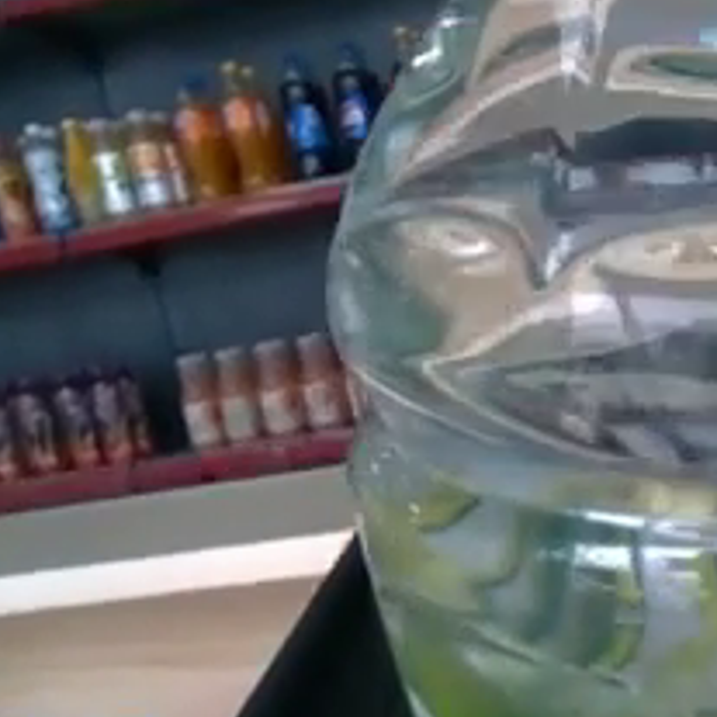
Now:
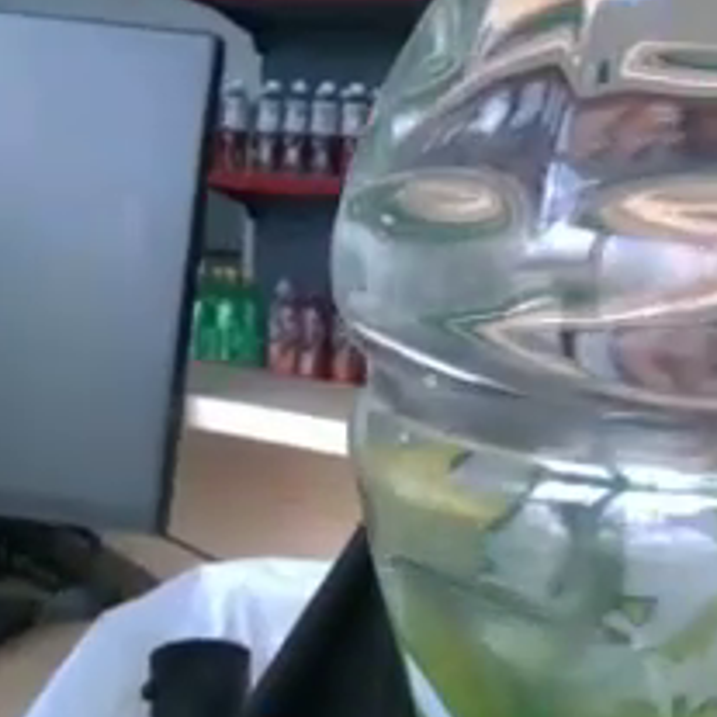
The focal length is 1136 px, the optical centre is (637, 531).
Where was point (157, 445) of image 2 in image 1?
out of view
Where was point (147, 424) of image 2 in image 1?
out of view
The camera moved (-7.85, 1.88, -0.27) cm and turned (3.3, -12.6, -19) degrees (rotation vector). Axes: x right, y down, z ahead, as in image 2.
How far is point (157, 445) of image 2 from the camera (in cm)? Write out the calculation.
Same point in image 1: out of view, so can't triangulate
Depth by eye ~ 64.0 cm
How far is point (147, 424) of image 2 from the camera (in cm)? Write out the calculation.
Same point in image 1: out of view, so can't triangulate
Depth by eye ~ 64.1 cm
